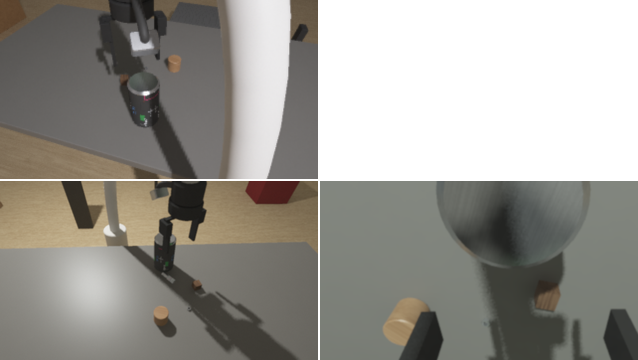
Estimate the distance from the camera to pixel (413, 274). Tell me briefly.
Around 28.1 cm.
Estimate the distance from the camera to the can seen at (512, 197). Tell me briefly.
Around 10.3 cm.
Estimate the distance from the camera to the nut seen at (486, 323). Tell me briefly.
Around 30.4 cm.
